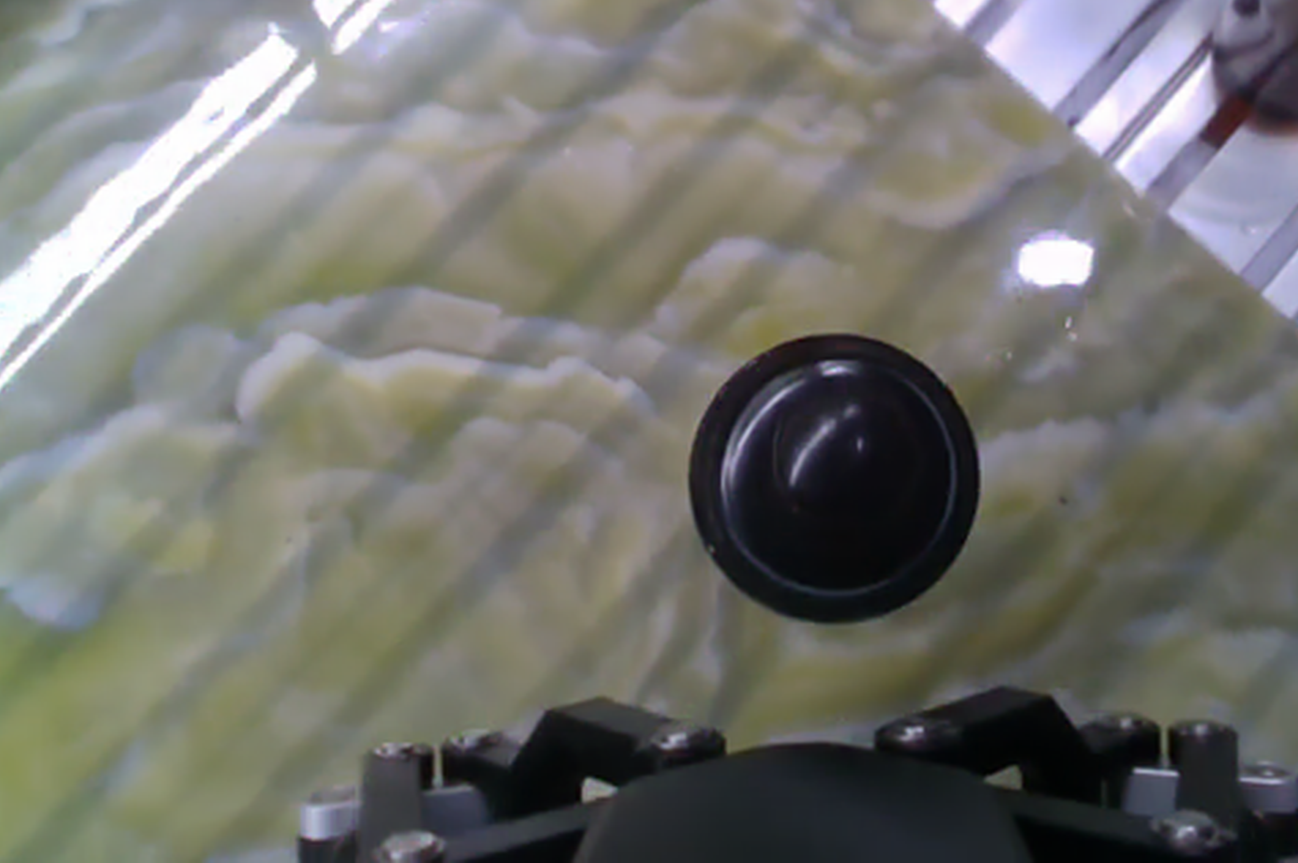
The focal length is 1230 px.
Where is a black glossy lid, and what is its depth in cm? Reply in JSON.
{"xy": [834, 451], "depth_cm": 23.8}
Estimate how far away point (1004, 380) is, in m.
0.388
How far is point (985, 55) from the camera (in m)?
0.404
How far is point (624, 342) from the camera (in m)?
0.384
